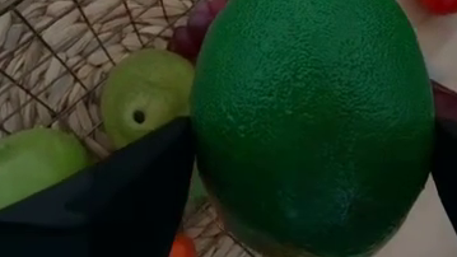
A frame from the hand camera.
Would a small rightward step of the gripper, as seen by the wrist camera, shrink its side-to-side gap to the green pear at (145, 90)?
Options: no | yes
no
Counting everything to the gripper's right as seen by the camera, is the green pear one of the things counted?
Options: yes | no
no
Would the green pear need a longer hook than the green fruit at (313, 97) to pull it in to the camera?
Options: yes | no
yes
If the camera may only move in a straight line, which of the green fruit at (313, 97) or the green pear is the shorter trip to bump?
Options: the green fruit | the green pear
the green fruit
